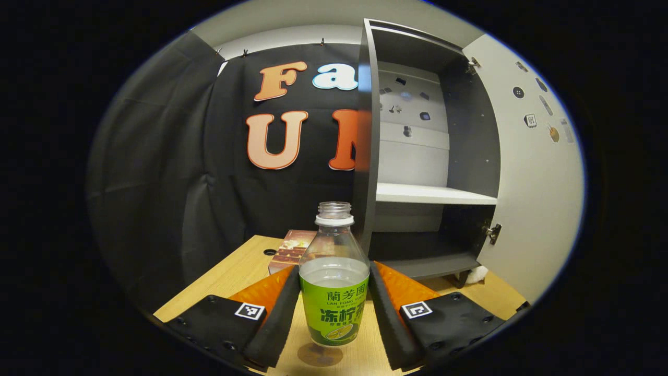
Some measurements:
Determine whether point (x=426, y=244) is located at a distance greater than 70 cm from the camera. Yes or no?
no
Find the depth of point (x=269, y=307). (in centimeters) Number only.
7.0
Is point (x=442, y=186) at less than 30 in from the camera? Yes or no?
yes
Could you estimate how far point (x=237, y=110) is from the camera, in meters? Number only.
0.734
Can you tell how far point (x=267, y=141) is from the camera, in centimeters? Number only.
75.2
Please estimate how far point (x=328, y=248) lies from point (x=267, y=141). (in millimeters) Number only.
781
